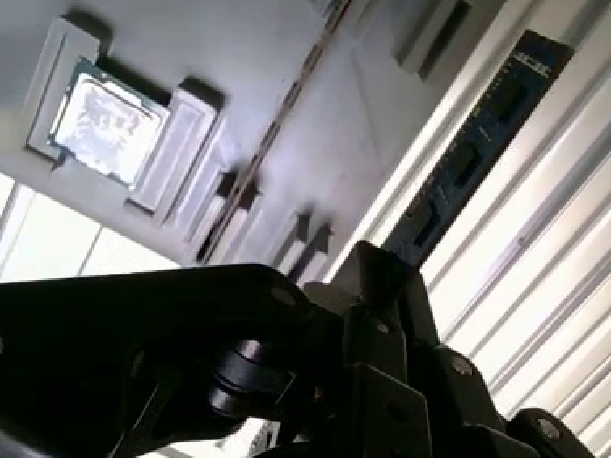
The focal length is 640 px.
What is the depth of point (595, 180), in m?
0.272
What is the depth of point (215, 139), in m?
0.257
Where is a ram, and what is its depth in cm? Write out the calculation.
Pixel: (480, 135)
Edge pixels: (402, 258), (550, 40)
Span in the image = sqrt((550 - 402)^2 + (258 - 40)^2) = 263 px
Real span: about 5.7 cm
Distance = focal length * real span / span in the image = 640 * 5.7 / 263 = 13.9 cm
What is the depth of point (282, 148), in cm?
25.9
